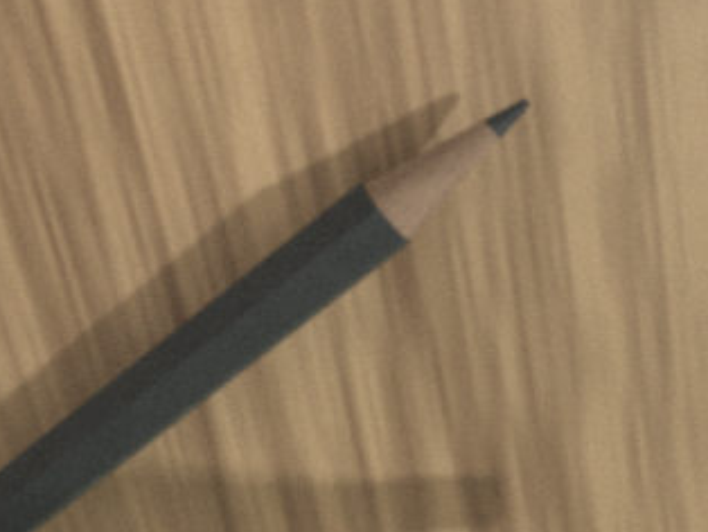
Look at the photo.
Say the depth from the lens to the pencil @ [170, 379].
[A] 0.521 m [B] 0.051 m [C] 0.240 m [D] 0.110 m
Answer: [D] 0.110 m
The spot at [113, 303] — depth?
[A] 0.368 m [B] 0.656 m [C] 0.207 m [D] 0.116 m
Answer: [D] 0.116 m
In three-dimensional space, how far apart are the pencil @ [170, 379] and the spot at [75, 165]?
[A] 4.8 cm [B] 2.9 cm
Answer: [B] 2.9 cm
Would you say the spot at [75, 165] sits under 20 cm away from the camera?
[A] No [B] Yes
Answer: [B] Yes
